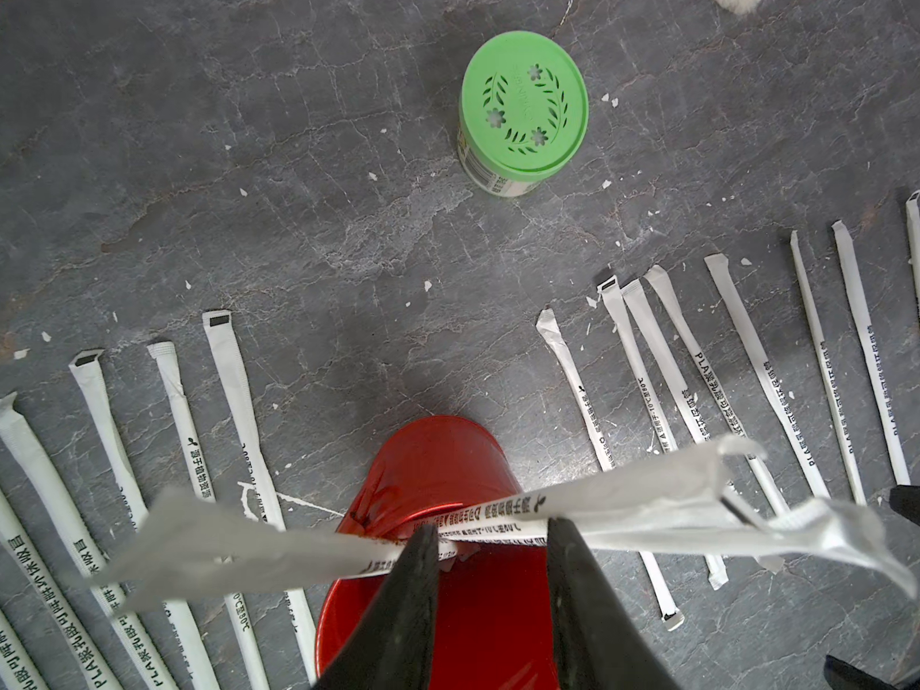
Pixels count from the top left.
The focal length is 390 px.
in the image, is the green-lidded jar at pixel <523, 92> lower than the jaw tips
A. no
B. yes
A.

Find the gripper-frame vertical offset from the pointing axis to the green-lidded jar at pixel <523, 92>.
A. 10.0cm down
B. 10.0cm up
B.

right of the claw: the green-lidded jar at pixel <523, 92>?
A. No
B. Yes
B.

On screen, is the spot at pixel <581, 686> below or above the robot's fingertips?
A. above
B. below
B.

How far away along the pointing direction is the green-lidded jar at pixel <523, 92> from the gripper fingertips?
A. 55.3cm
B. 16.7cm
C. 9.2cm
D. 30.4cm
B.

